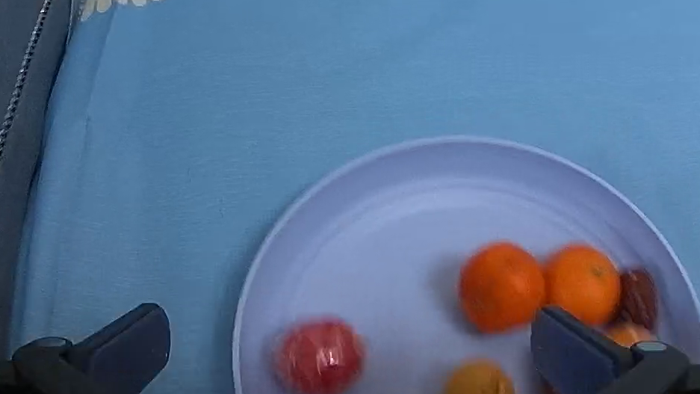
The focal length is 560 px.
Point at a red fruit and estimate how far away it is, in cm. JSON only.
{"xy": [320, 356], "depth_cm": 18.8}
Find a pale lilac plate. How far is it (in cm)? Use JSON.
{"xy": [369, 193], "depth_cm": 24.7}
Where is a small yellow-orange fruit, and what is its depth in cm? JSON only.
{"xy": [478, 392], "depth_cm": 19.3}
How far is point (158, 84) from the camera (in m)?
0.308
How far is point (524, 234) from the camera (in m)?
0.246
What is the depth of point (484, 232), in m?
0.247
